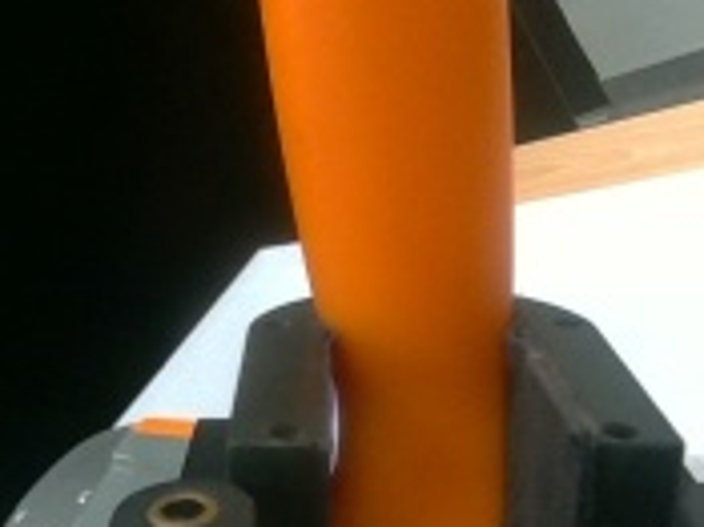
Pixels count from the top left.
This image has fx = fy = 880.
Q1. How far away from the viewer does point x=661, y=496 sit?
A1. 7.5 cm

Q2. Which is at less depth: point x=557, y=78 or point x=2, y=74?
A2. Point x=2, y=74

Q3. what's the real distance point x=428, y=195 to point x=42, y=424
A3. 107.1 cm

Q4. How much distance separates the camera from point x=42, y=424?
A4. 106.4 cm

Q5. the depth at point x=484, y=432?
A5. 9.7 cm

Q6. How much farther away does point x=62, y=343 sit than point x=428, y=195?
A6. 100.1 cm

